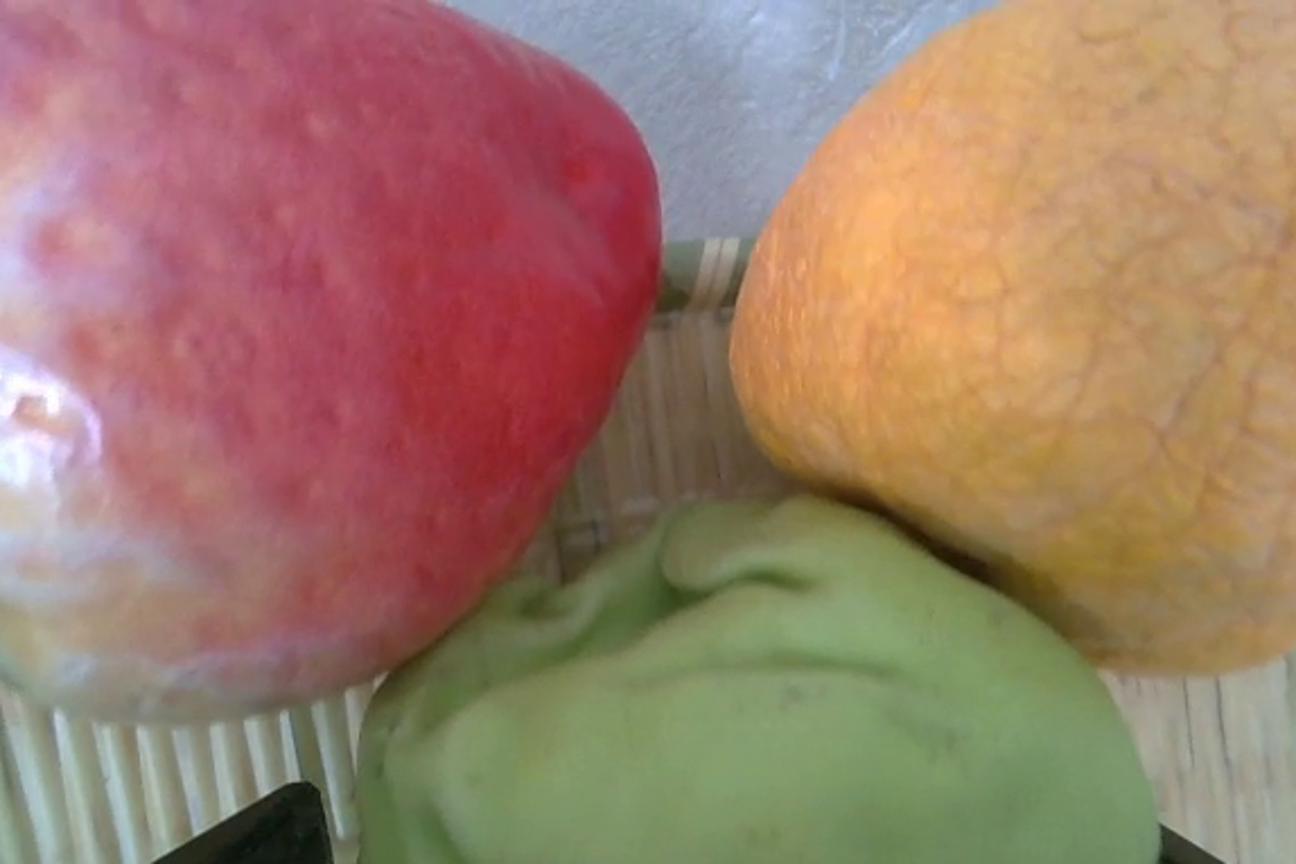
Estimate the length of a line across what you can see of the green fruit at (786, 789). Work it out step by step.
Real size ≈ 6.1 cm
Edge pixels: (357, 789), (1150, 789)
Size in pixels = 1150 − 357 = 793 px
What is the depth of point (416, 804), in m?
0.065
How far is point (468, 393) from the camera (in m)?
0.064
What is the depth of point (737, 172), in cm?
12.5
